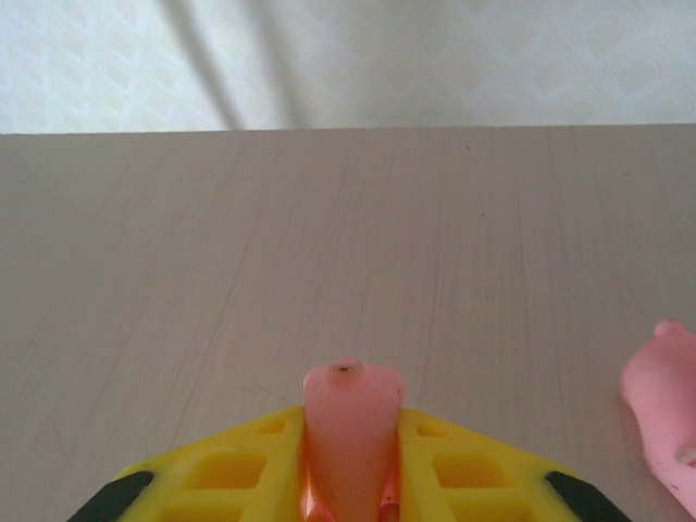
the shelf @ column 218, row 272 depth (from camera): 0.18 metres
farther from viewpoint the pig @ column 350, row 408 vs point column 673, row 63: point column 673, row 63
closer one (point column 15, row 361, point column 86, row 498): point column 86, row 498
